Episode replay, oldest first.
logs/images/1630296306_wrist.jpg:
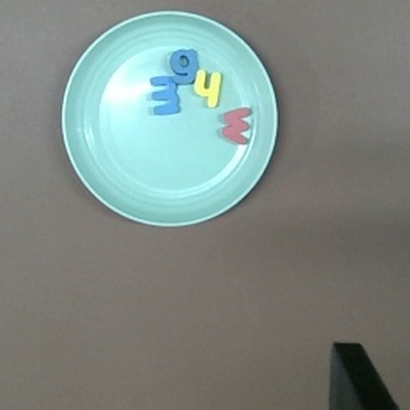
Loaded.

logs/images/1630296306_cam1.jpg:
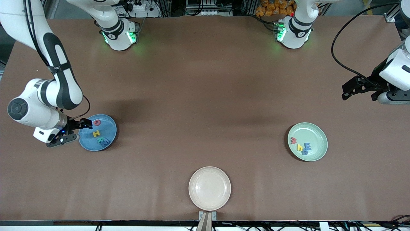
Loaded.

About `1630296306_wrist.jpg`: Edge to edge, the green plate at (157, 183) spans 19.9 centimetres.
